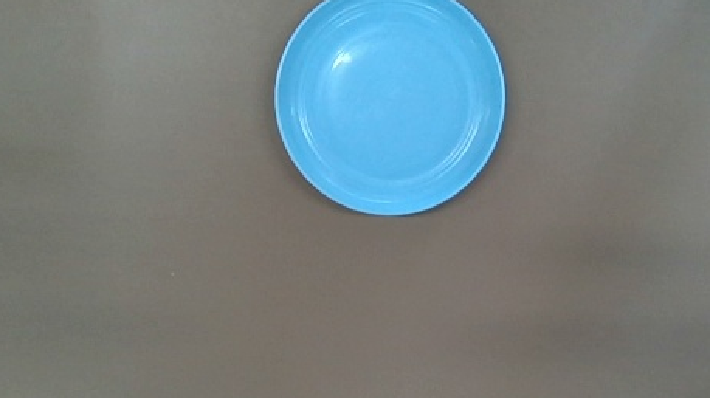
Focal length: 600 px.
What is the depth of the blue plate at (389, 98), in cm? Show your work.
True size ≈ 20.3 cm
Opposite edges: (273, 98), (506, 98)
Apparent size = 506 - 273 = 233 px
Depth = focal length × true size / apparent size = 600 × 20.3 / 233 = 52.3 cm
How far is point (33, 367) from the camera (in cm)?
61.2
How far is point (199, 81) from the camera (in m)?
0.542
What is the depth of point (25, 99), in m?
0.550
